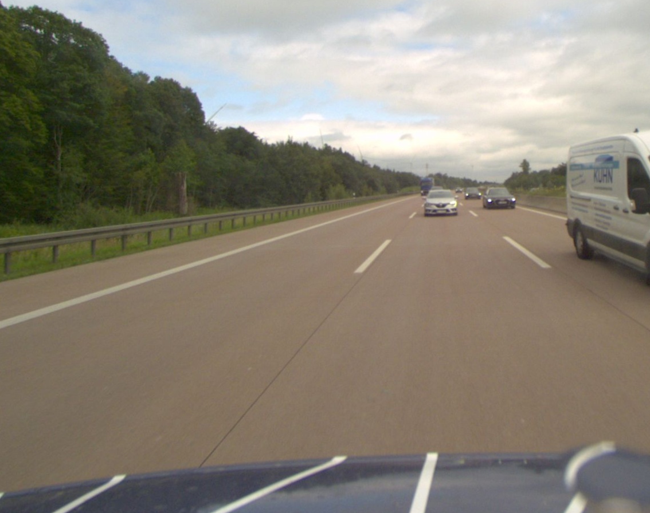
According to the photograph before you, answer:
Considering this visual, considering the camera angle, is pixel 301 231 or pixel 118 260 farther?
pixel 301 231

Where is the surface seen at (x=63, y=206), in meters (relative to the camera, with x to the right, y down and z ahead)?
(-27.04, -5.86, 63.55)

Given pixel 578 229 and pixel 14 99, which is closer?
pixel 578 229

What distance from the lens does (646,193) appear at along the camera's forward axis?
954 cm

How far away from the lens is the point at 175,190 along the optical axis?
84122mm

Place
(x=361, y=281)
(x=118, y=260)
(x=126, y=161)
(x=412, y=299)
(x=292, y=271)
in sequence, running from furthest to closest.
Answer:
(x=126, y=161) → (x=118, y=260) → (x=292, y=271) → (x=361, y=281) → (x=412, y=299)

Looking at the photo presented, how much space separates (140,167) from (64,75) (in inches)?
657

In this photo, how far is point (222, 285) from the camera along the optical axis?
10.2m

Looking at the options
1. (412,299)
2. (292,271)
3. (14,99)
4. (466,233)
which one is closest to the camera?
(412,299)

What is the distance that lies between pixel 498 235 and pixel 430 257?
5.33 metres

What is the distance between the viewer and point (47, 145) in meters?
70.6

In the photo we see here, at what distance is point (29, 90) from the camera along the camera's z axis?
59.3 meters

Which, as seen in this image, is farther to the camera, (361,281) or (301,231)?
(301,231)

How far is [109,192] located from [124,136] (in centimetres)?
788

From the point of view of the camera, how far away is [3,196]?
66812 millimetres

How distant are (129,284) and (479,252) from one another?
7.54m

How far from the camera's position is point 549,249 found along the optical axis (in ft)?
40.5

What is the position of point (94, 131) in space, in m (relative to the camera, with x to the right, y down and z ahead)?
(-27.14, -15.81, 70.20)

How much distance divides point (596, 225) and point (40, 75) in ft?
236

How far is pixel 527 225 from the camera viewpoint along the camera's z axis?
1949cm

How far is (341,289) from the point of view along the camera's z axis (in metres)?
8.98

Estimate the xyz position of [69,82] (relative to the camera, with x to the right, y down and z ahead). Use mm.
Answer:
(-28761, -20842, 66894)

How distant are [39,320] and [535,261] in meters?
8.60
